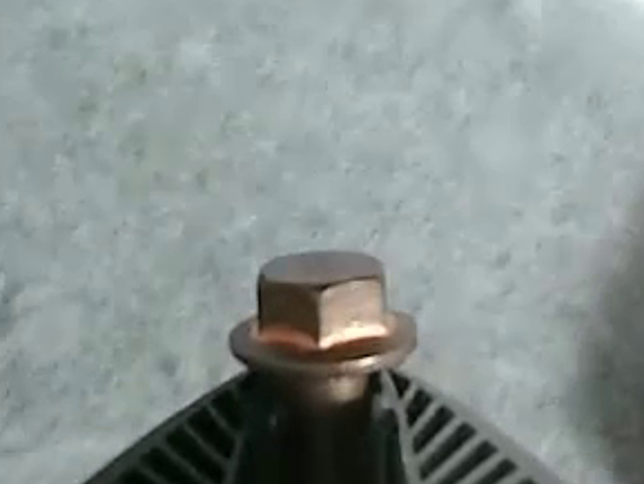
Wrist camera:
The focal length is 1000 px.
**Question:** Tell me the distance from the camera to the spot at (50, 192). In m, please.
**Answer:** 0.259 m

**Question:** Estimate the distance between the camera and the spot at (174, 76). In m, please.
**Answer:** 0.294 m

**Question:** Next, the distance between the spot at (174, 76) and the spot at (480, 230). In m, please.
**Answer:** 0.106 m

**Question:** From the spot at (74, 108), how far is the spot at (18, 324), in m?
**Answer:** 0.066 m

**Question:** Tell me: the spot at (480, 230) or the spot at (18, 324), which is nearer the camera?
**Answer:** the spot at (18, 324)

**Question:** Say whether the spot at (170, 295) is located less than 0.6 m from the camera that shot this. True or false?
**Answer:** true

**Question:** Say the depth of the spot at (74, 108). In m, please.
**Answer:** 0.274 m

